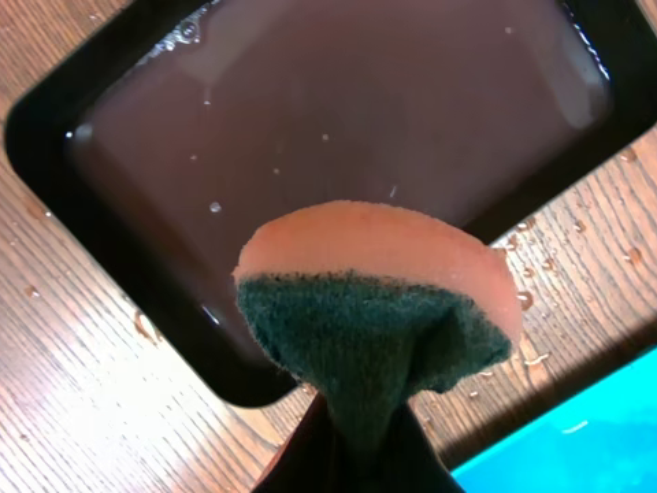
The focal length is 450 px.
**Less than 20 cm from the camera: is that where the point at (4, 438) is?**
No

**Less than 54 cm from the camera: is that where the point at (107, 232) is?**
Yes

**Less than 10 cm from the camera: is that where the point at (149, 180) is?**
No

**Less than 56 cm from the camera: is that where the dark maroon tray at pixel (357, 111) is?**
Yes

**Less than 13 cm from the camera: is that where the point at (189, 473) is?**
No

